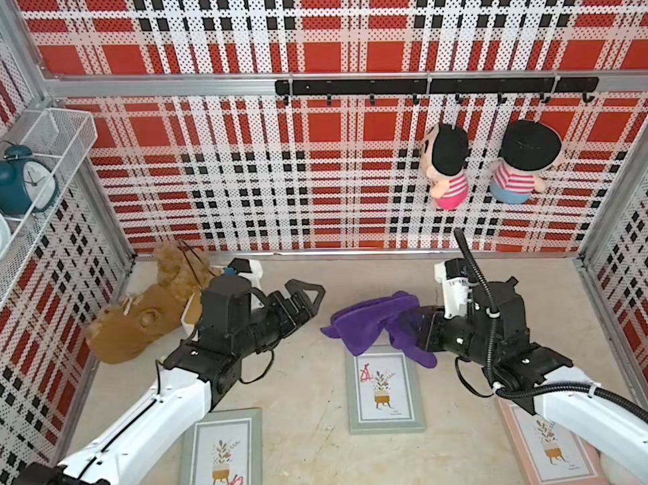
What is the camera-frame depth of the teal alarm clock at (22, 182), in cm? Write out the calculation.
Edge pixels: (14, 216), (30, 147)
True span: about 11.1 cm
Apparent span = sqrt((30 - 14)^2 + (216 - 147)^2) = 71 px
Focal length: about 490 px
Distance from the camera = focal length * true span / apparent span = 490 * 11.1 / 71 = 76.6 cm
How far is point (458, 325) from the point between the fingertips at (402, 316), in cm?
12.8
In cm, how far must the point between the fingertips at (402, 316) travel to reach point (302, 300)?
19.5
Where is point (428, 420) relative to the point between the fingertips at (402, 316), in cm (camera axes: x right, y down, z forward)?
6.5, 20.5, 11.0
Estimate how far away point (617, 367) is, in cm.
104.2
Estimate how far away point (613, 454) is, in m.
0.520
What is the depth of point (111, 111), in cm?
97.2
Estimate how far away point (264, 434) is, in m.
0.936
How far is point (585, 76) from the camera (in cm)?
88.7
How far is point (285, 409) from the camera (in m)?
0.971
